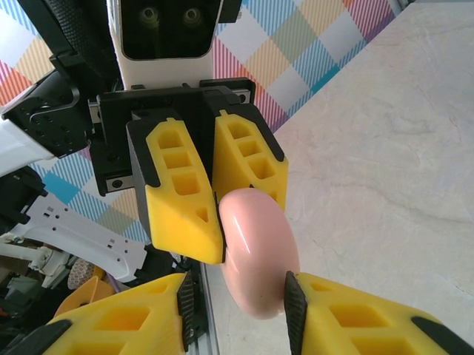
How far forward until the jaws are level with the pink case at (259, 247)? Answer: Approx. 6 millimeters
